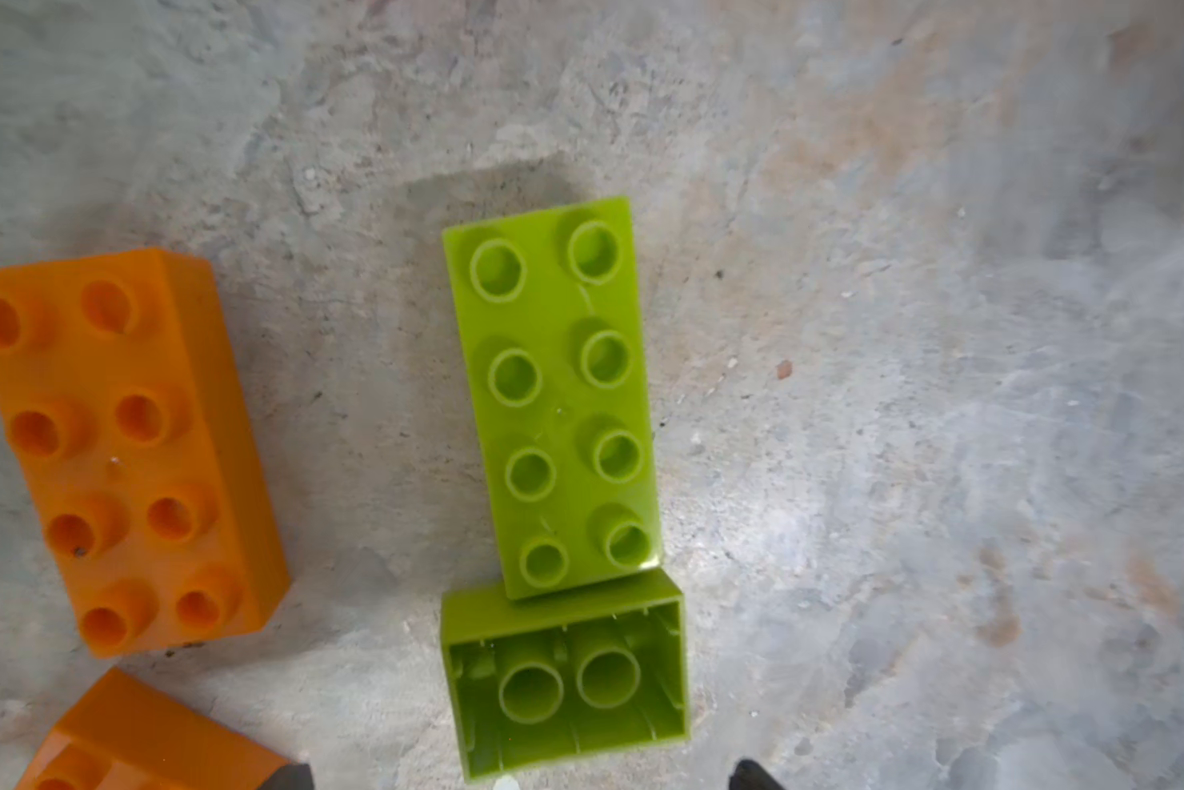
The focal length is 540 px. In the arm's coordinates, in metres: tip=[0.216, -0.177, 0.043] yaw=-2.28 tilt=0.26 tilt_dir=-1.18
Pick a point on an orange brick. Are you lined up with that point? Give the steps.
Orange brick: pixel (101, 337)
Going straight down, the gripper lands at: (514, 743)
Offset right in the picture ~ -0.061 m
Offset up in the picture ~ 0.071 m
Picture right, in the arm's axes = (cos(yaw), sin(yaw)) = (cos(-2.28), sin(-2.28)) = (-0.651, -0.759)
Picture up, in the arm's axes = (-sin(yaw), cos(yaw)) = (0.759, -0.651)
Move = offset right * picture right + offset up * picture up = -0.061 * (-0.651, -0.759) + 0.071 * (0.759, -0.651) = (0.094, 0.000) m
Goal = tip + move = (0.216, -0.177) + (0.094, 0.000) = (0.310, -0.177) m
Length of the move = sqrt(0.094**2 + 0.000**2) = 0.094 m
Lined up (within 0.02 m)? 0.094 >= 0.02, so no
